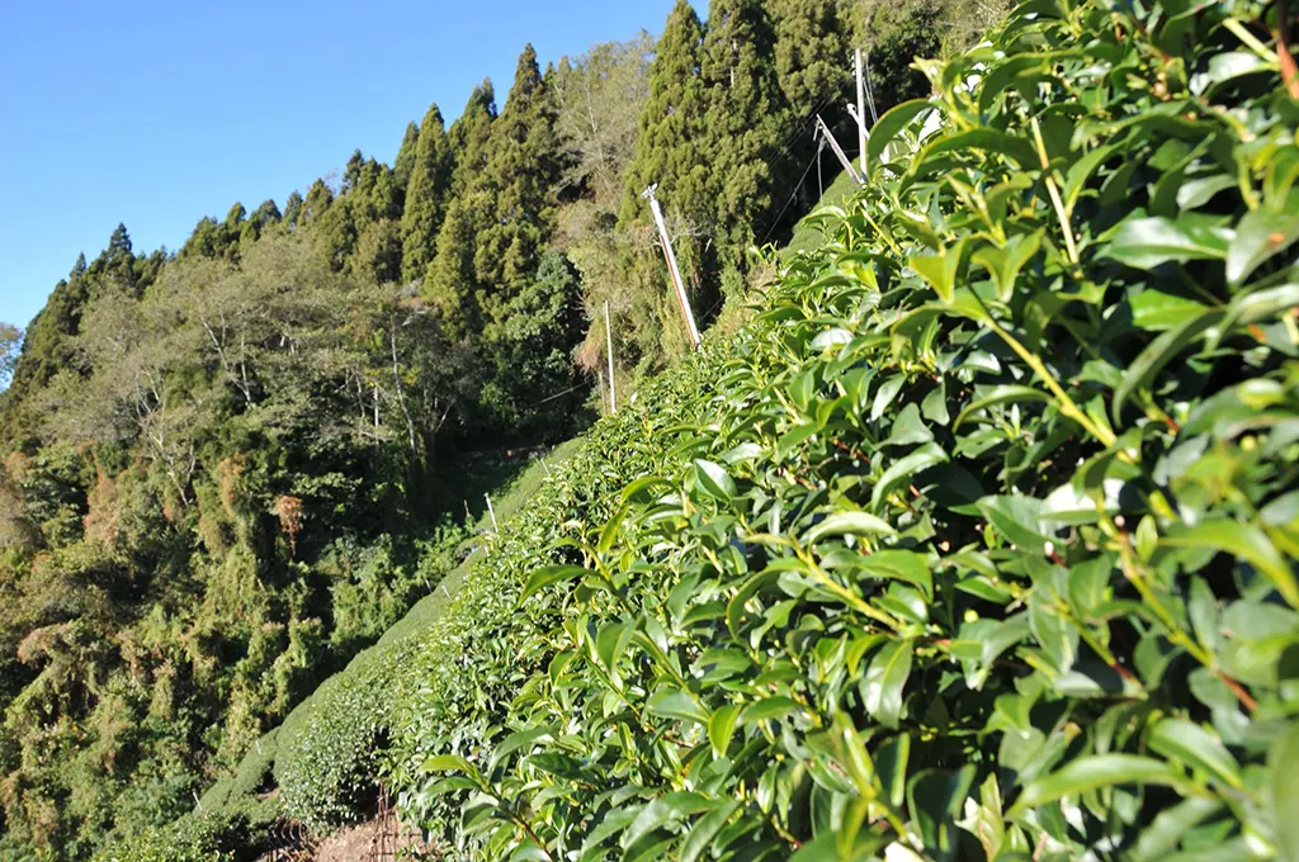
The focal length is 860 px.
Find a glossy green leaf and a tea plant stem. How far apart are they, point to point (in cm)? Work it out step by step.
Glossy green leaf: pixel (1095, 777), depth ≈ 37.0 cm
Tea plant stem: pixel (1166, 614), depth ≈ 37.7 cm
Difference across the image ≈ 7.7 cm
Depth difference = 37.7 - 37.0 = 0.7 cm
Distance = √(difference across the image² + depth difference²) = √(7.7² + 0.7²) = 7.7 cm
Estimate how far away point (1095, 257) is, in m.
0.406
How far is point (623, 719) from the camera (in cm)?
48.6
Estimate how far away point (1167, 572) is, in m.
0.380
